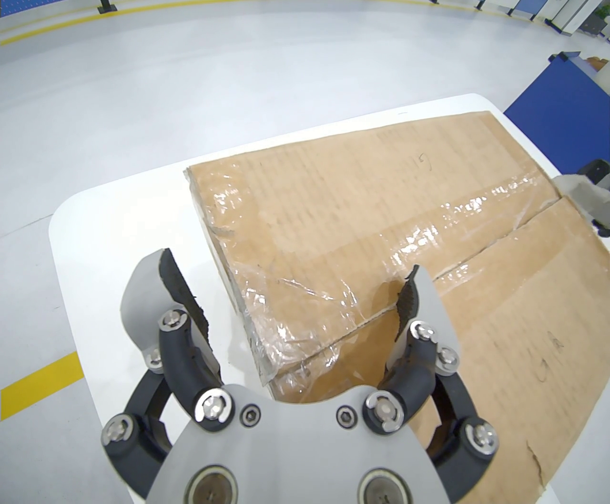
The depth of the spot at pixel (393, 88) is 5.7 feet.
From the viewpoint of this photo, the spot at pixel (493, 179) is 0.6 feet away.
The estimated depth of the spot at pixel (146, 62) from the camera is 4.5 feet.
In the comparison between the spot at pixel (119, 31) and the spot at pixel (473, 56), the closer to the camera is the spot at pixel (119, 31).
